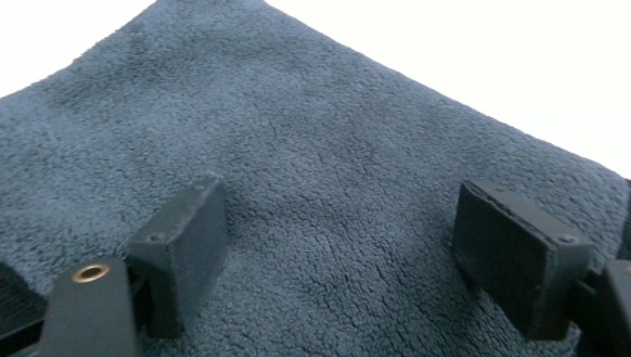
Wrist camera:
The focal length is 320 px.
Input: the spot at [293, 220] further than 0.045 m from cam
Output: yep
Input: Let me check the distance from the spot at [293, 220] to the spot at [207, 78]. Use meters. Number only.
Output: 0.077
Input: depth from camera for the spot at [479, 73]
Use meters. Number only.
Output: 0.176
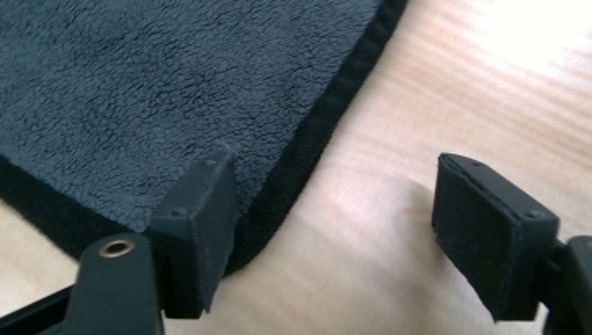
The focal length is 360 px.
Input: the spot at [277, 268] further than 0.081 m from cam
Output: yep
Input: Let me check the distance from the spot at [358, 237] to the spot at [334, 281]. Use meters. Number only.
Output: 0.017
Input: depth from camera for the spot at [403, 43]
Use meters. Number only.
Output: 0.143
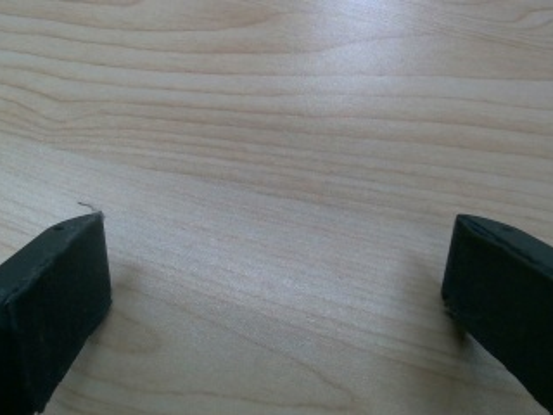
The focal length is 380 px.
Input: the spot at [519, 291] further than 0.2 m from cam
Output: nope
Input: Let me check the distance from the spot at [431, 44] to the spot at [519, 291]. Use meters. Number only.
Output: 0.118
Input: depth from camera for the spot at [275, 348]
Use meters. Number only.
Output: 0.100
